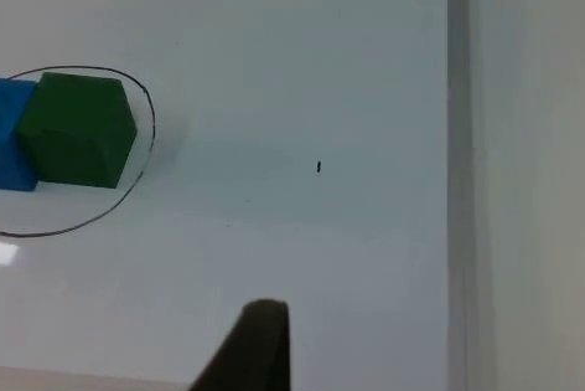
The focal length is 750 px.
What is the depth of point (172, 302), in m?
0.423
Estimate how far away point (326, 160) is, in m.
0.486
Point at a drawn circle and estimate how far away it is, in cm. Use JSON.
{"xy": [146, 139], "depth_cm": 50.1}
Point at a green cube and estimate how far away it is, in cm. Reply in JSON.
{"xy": [76, 128], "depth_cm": 44.1}
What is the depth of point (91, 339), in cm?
41.0
